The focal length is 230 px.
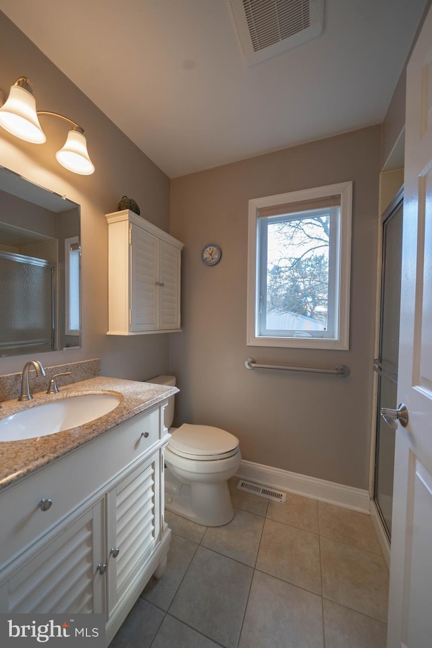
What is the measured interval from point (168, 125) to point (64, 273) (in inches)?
44.2

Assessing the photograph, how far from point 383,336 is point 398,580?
1.06 metres

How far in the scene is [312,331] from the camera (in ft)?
5.29

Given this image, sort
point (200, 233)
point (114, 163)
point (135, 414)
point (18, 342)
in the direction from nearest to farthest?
point (135, 414)
point (18, 342)
point (114, 163)
point (200, 233)

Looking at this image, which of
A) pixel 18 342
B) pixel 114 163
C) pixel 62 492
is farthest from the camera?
pixel 114 163

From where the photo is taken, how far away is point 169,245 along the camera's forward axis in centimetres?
167

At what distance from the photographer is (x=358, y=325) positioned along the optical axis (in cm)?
145

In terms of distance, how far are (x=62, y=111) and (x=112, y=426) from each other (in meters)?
1.48

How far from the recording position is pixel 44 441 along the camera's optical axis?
607 mm

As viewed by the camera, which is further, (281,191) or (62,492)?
(281,191)

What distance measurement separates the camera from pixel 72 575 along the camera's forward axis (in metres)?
0.65

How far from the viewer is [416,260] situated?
63 cm

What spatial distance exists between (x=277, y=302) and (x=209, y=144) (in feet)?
3.91

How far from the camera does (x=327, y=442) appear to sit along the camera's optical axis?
154cm

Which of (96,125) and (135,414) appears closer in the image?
(135,414)

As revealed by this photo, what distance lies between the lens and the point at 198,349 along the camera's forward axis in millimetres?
1867

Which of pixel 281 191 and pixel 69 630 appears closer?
pixel 69 630

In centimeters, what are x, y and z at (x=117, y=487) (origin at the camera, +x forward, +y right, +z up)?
(79, -34, -56)

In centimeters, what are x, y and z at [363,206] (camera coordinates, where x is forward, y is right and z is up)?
(142, 92, 73)

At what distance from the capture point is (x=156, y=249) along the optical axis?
1536 mm

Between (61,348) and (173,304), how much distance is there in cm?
80

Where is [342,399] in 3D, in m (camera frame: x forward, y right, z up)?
(1.50, 0.83, -0.50)

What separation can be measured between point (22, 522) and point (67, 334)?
81 centimetres
